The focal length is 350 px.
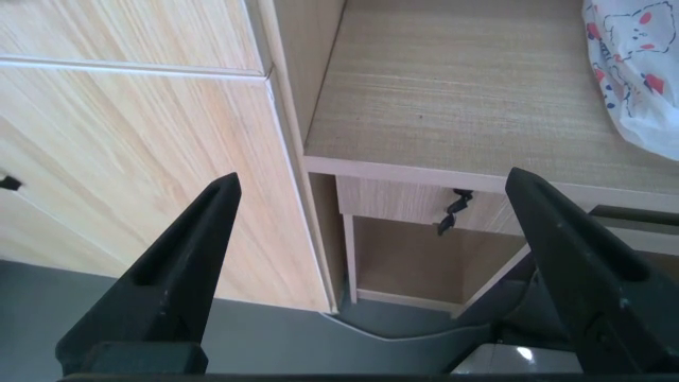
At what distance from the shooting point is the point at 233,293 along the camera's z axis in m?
0.820

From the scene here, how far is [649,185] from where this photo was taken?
326 millimetres

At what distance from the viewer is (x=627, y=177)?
330 mm

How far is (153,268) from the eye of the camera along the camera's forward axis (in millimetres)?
88

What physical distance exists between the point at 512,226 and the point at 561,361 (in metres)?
0.640

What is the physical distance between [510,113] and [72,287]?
1232 mm

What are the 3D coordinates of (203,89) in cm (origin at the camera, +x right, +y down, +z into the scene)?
(-10.8, -8.5, 27.7)

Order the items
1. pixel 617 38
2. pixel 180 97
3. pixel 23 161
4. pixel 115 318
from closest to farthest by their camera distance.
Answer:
pixel 115 318, pixel 180 97, pixel 617 38, pixel 23 161

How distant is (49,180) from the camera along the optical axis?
448 mm

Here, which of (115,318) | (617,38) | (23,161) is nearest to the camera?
(115,318)

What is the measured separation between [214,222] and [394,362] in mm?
898

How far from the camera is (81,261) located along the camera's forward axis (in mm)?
789

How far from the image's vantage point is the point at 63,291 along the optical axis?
1.025 metres

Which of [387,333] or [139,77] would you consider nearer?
[139,77]

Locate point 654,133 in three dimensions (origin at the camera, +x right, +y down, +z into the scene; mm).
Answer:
(283, -57, 313)

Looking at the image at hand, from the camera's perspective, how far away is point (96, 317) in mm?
74

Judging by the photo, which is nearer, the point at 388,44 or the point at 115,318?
the point at 115,318

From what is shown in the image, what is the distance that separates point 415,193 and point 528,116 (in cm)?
14.5

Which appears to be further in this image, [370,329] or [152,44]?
[370,329]

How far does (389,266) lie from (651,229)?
0.548 m

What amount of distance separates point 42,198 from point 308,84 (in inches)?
17.25

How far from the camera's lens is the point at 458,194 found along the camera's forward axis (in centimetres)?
38.5

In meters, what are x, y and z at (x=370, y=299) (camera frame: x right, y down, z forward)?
(0.085, 0.278, 0.939)
